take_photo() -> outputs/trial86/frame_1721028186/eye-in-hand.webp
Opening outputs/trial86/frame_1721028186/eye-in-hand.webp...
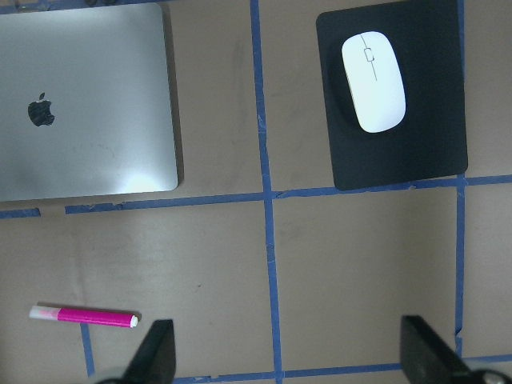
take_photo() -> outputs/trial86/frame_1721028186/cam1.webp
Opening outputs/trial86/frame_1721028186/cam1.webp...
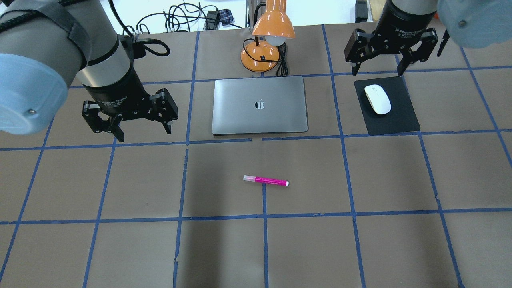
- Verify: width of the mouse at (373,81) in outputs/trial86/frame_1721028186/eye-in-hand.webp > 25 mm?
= Yes.
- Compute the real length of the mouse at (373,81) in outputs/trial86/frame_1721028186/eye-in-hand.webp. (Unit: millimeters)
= 113
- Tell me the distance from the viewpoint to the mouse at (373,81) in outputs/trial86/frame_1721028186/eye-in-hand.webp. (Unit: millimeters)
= 412
